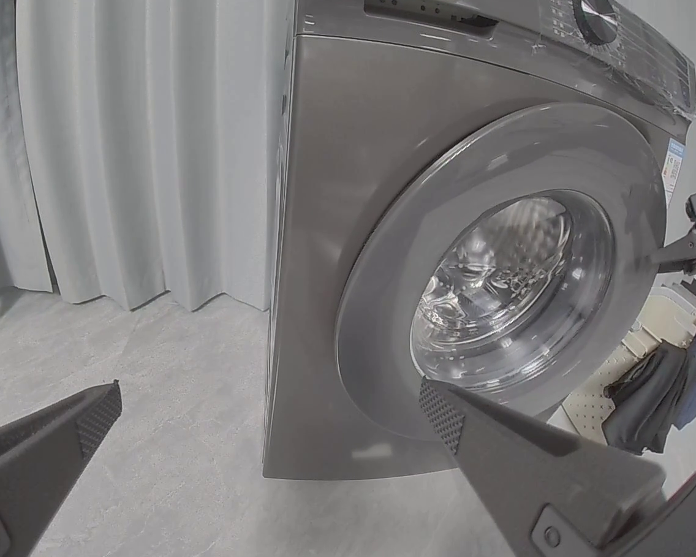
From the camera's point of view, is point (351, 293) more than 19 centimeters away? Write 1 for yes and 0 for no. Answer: 1
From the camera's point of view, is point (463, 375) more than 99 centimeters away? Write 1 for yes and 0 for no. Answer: 0
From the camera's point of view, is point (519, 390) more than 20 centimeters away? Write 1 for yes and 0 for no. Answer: 1
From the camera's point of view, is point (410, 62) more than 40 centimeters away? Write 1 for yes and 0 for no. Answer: 0
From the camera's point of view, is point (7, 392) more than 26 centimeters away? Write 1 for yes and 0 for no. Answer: 1
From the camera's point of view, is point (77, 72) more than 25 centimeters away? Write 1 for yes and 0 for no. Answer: 1
